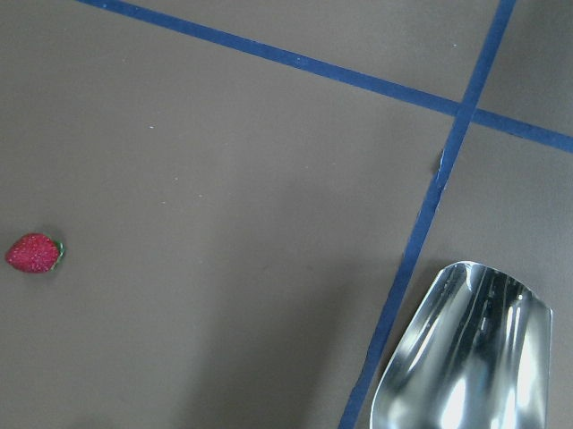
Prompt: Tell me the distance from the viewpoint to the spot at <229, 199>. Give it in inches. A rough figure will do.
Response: About 12 inches.

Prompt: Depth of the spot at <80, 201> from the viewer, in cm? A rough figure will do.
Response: About 33 centimetres.

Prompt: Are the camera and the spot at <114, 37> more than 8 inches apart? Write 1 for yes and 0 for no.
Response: 1

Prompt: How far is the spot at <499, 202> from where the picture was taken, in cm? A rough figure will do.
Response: About 28 centimetres.

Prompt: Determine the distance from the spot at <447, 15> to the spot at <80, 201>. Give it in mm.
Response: About 304 millimetres.

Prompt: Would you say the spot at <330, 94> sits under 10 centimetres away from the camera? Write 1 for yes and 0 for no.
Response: 0

